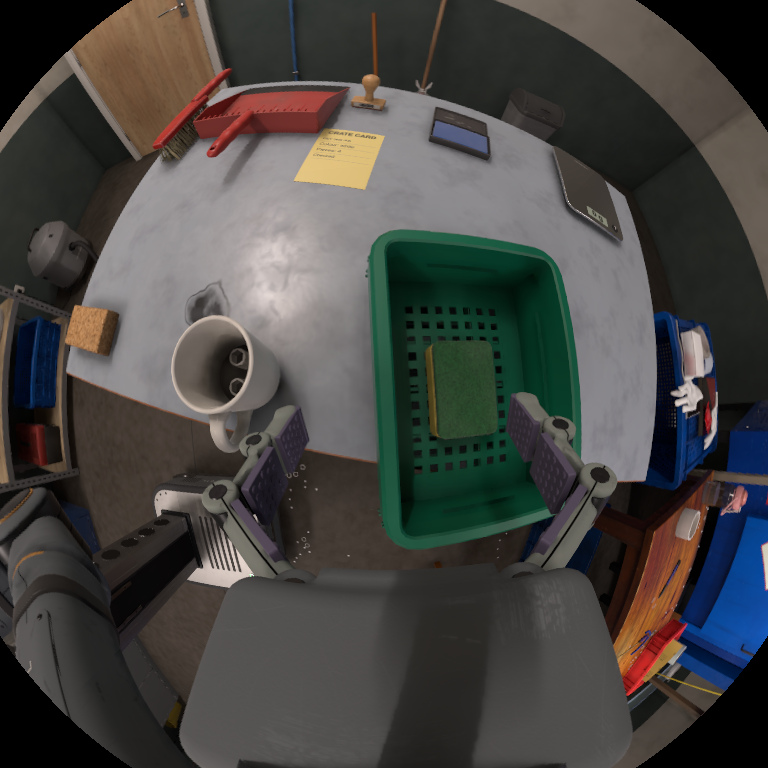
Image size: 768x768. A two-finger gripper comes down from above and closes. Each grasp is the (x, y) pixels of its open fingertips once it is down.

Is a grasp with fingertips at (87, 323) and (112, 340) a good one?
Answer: No

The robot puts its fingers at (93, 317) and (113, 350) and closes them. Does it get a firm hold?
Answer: No

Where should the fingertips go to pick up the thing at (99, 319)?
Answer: [[87, 357], [101, 304]]

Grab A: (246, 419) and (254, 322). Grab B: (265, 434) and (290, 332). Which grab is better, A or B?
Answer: A

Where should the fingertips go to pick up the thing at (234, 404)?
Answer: [[237, 415], [259, 335]]

